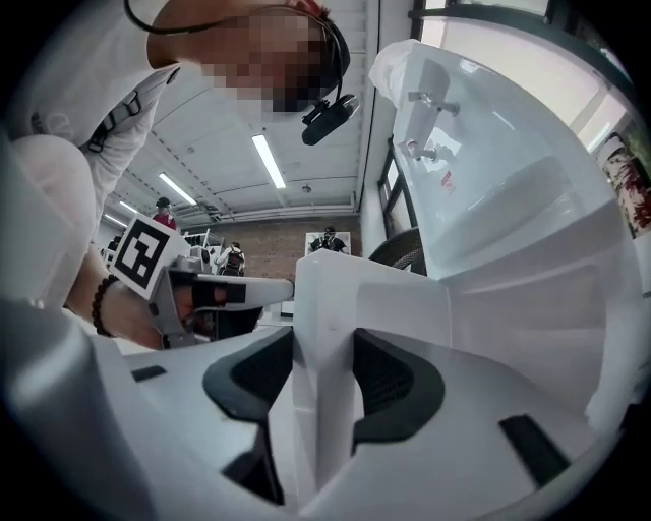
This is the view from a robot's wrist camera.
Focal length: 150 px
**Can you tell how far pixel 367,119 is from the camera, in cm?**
166.3 cm

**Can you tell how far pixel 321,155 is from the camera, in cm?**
249.4 cm

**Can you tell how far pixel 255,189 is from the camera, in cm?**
334.3 cm

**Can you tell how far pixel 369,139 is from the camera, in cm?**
197.4 cm

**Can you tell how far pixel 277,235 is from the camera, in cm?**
384.5 cm

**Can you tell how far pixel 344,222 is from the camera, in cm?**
375.7 cm

